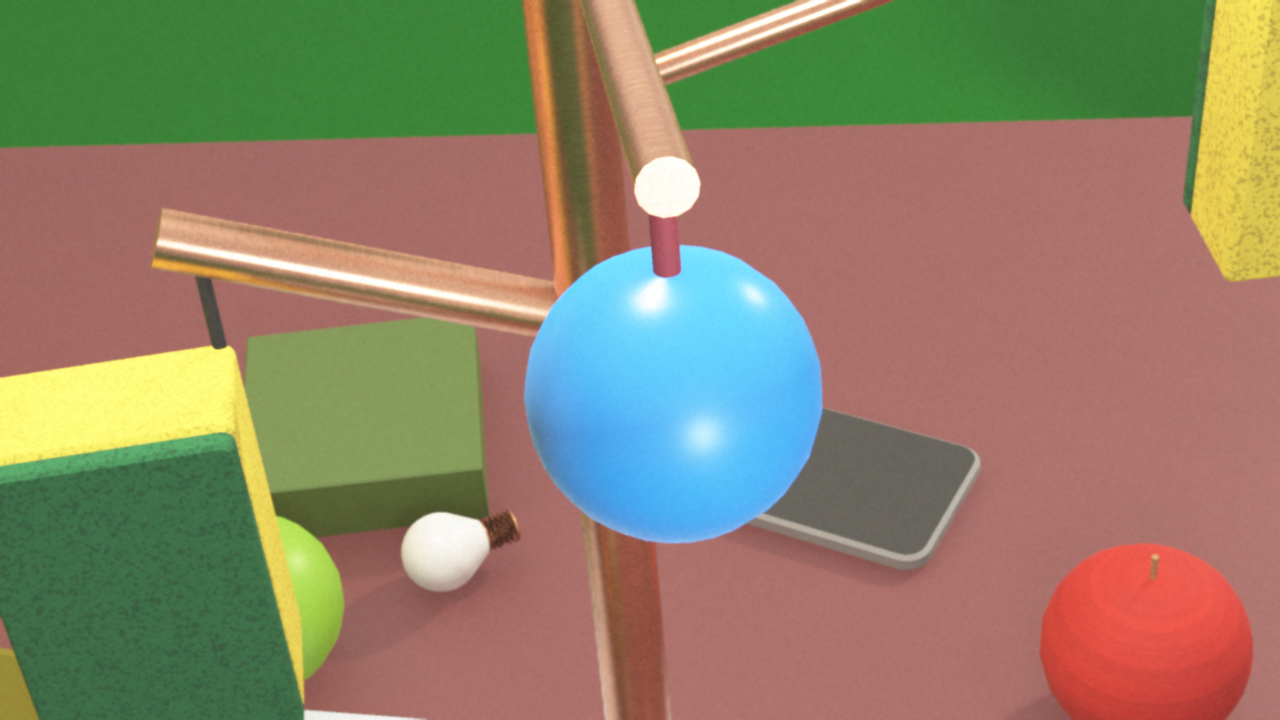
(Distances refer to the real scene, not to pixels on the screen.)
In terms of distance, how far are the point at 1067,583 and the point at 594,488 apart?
0.527 meters

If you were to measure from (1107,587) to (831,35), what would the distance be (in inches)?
91.36

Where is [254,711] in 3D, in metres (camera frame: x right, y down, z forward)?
(-0.094, 0.085, 0.523)

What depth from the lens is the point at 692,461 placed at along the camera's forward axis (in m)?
0.271

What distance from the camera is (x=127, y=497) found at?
1.562 ft

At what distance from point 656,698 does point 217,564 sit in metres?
0.142

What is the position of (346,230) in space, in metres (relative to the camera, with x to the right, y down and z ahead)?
(-0.147, -0.065, 1.080)

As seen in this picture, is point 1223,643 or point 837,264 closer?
point 1223,643

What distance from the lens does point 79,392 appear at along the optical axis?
1.607 feet

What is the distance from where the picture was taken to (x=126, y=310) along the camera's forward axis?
104.0 cm

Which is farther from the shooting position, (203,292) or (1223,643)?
(1223,643)

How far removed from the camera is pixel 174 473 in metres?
0.474

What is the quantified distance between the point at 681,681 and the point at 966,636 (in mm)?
112

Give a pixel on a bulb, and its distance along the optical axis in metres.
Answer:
(453, 547), 0.856 metres

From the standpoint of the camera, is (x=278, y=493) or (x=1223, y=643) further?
(x=278, y=493)

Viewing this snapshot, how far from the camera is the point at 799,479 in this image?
90.1 cm

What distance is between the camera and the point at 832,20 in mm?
463

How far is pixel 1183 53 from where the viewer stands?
9.562ft
